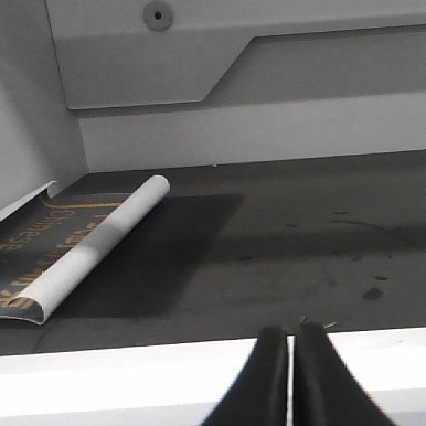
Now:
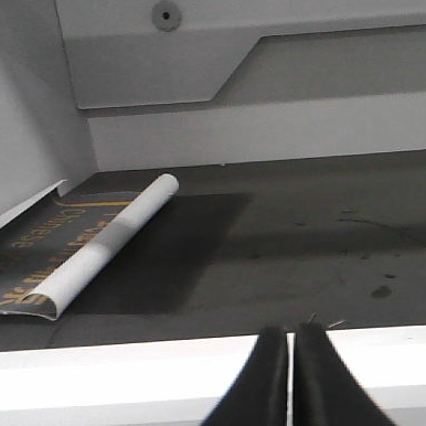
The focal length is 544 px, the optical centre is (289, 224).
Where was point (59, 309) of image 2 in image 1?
[45, 313]
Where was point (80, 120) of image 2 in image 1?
[70, 121]
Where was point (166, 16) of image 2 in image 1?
[157, 16]
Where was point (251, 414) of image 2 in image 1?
on the gripper
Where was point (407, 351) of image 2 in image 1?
[398, 354]
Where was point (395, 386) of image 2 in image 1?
[388, 390]
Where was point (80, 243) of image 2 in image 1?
[68, 245]
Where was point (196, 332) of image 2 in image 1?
[186, 336]
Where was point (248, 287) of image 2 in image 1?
[239, 289]
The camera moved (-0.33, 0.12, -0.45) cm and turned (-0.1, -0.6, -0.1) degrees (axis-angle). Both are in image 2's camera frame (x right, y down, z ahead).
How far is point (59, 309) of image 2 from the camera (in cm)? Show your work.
Match in image 1: (45, 313)
Lens distortion: small
With the camera's turn undone = (45, 313) rotated by (0.1, 0.6, 0.1) degrees = (52, 311)
Shift in x = 52 − 59 = -7 px, too small to triangulate
Depth ≈ 49.0 cm
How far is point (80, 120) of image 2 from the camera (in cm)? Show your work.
Match in image 1: (70, 121)
Lens distortion: small
With the camera's turn undone = (70, 121) rotated by (0.1, 0.6, 0.1) degrees = (77, 120)
Shift in x = 77 − 80 = -3 px, too small to triangulate
Depth ≈ 105.4 cm
